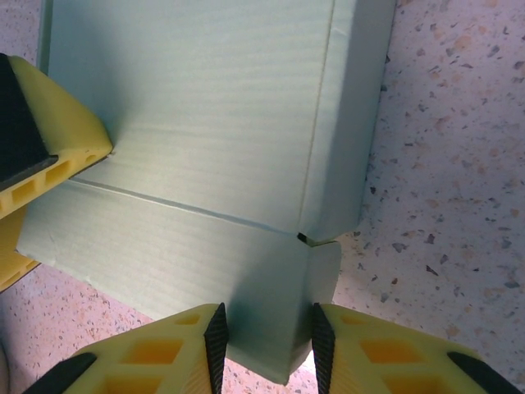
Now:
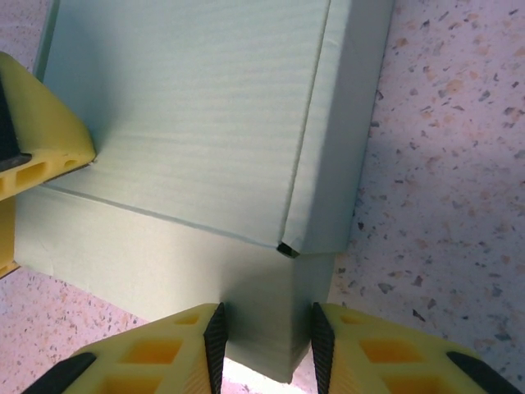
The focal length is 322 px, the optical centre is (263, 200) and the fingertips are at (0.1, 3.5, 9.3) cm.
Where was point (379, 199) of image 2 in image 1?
[390, 162]
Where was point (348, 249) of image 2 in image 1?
[361, 213]
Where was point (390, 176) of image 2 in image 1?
[399, 140]
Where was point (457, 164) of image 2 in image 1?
[466, 123]
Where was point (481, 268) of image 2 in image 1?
[490, 222]
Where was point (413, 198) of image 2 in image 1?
[423, 159]
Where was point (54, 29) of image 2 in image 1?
[52, 19]
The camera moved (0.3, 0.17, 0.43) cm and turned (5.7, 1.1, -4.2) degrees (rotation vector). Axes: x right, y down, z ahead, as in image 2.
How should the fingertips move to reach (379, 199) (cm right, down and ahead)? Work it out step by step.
In image 1: (390, 162)
Lens distortion: small
Corrected for the turn = (390, 162) rotated by (-5.7, -1.1, 4.2) degrees = (383, 203)
Disparity in x = 383 − 379 = 4 px, too small to triangulate
Depth by eye ≈ 10.7 cm
Right of the camera = (x − centre x) × depth ÷ focal length = (379 − 263) × 10.7 ÷ 322 = 3.9 cm
Down from the camera = (y − centre y) × depth ÷ focal length = (199 − 200) × 10.7 ÷ 322 = 0.0 cm
From the fingertips = (right, down, depth) − fingertips = (3.9, 0.0, 10.7) − (0.1, 3.5, 9.3) = (3.8, -3.5, 1.4) cm
Between the fingers? no
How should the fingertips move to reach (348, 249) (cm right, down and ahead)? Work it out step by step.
In image 1: (361, 213)
Lens distortion: small
Corrected for the turn = (361, 213) rotated by (-5.7, -1.1, 4.2) degrees = (353, 252)
Disparity in x = 353 − 348 = 5 px, too small to triangulate
Depth by eye ≈ 10.9 cm
Right of the camera = (x − centre x) × depth ÷ focal length = (348 − 263) × 10.9 ÷ 322 = 2.9 cm
Down from the camera = (y − centre y) × depth ÷ focal length = (249 − 200) × 10.9 ÷ 322 = 1.7 cm
From the fingertips = (right, down, depth) − fingertips = (2.9, 1.7, 10.9) − (0.1, 3.5, 9.3) = (2.8, -1.8, 1.6) cm
Between the fingers? no
